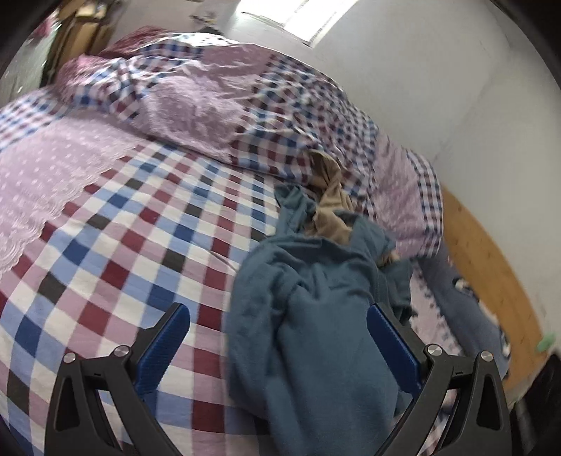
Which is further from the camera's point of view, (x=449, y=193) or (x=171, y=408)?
(x=449, y=193)

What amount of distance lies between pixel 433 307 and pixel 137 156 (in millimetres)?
939

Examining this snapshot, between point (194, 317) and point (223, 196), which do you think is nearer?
point (194, 317)

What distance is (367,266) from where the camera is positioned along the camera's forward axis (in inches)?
10.02

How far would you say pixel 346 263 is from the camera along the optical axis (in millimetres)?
250

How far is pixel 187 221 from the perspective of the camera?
0.850ft

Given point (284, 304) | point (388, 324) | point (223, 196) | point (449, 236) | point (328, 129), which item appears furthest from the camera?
point (449, 236)

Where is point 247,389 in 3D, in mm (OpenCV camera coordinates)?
(-17, 89, 109)

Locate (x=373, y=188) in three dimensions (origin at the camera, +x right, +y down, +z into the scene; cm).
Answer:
(35.2, -19.8, 71.1)

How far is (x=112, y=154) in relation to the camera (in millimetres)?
251

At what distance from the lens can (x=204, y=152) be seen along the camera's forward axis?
390 millimetres

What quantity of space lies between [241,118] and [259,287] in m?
0.44

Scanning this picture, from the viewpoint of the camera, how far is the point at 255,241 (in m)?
0.30

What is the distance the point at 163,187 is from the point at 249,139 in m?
0.26

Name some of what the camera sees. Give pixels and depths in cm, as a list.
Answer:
- teal garment (316, 316): 14.9 cm
- checked bedsheet (116, 246): 17.2 cm
- tan garment (330, 196): 51.5 cm
- bunched quilt (217, 105): 42.0 cm

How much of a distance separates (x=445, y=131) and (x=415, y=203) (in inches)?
39.58

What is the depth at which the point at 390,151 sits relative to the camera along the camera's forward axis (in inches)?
30.76

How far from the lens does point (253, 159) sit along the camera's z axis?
456 mm
